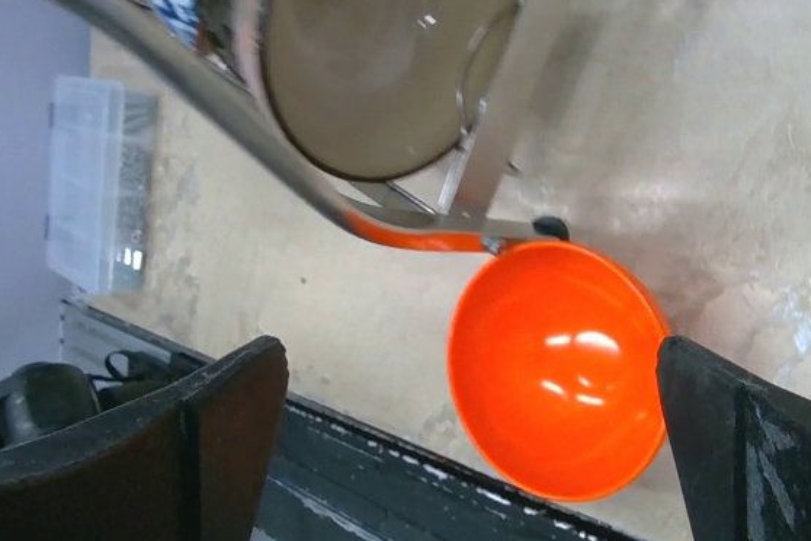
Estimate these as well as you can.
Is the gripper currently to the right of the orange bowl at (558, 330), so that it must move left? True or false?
false

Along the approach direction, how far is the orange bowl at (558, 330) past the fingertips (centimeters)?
Moving straight along its axis, the tool tip reaches the level of the orange bowl at (558, 330) after 8.8 centimetres.

